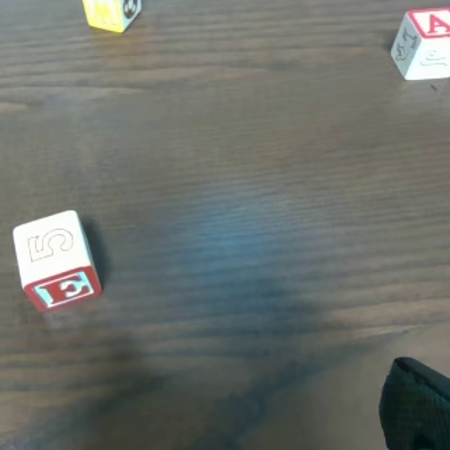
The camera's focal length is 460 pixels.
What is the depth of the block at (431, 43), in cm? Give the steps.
True span ≈ 4.1 cm
Endpoints: (431, 9), (431, 79)
Span in the image = 79 − 9 = 70 px
Distance = focal length × true span / span in the image = 460 × 4.1 / 70 = 26.9 cm
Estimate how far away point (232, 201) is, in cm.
24.1
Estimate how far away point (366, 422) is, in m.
0.178
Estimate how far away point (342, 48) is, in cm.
30.8
